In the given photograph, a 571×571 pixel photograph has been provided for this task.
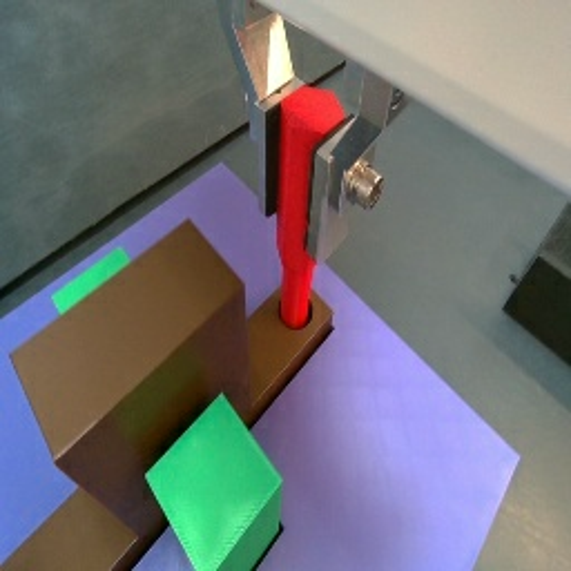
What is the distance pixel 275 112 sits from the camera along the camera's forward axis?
12.9 centimetres

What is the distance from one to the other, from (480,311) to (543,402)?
0.202 ft

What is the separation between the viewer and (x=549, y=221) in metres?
0.322

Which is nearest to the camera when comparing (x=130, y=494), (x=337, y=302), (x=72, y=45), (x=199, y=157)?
(x=130, y=494)

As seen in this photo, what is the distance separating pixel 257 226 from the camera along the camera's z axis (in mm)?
231

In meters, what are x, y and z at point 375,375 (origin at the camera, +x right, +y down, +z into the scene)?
(0.051, 0.035, 0.183)

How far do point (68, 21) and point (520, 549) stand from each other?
1.367 feet

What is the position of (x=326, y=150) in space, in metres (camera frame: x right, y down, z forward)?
(0.016, -0.035, 0.119)

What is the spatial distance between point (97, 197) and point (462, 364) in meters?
0.306

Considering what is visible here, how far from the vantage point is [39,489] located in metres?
0.151

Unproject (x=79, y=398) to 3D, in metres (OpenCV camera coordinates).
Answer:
(-0.051, 0.021, 0.088)

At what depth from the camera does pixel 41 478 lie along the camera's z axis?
0.504ft

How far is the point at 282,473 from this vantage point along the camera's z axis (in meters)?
0.158

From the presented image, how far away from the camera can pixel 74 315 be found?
100 mm

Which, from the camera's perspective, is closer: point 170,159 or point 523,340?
point 523,340

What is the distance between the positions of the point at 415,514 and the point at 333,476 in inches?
1.46

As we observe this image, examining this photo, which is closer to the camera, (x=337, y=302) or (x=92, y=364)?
(x=92, y=364)

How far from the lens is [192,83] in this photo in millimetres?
335

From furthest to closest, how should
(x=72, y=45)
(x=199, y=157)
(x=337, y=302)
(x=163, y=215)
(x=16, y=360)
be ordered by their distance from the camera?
(x=199, y=157) → (x=72, y=45) → (x=163, y=215) → (x=337, y=302) → (x=16, y=360)

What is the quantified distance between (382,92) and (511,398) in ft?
0.703

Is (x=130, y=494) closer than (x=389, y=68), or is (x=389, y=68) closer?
(x=389, y=68)

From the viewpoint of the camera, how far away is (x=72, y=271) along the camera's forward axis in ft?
0.687

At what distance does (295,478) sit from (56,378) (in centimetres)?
10.5
